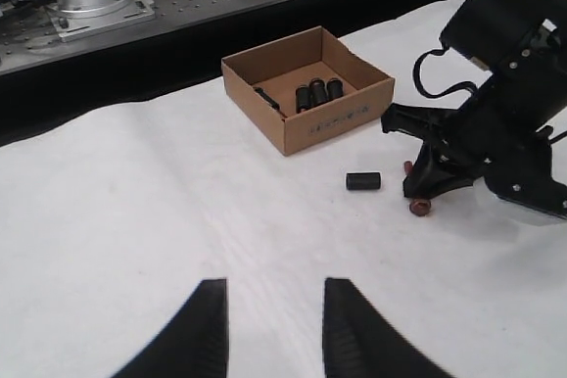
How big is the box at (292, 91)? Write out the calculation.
True size ≈ 15.5 cm
Opposite edges: (244, 111), (366, 62)
Apparent size = √((366 − 244)² + (111 − 62)²) = 131 px
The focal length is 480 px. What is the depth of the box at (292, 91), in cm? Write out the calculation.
Depth = focal length × true size ÷ apparent size = 480 × 15.5 ÷ 131 = 56.8 cm
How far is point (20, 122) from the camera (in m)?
0.601
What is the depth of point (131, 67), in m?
0.623
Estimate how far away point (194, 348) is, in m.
0.084
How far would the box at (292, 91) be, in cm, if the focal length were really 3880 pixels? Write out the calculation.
Depth = focal length × true size ÷ apparent size = 3880 × 15.5 ÷ 131 = 459.1 cm
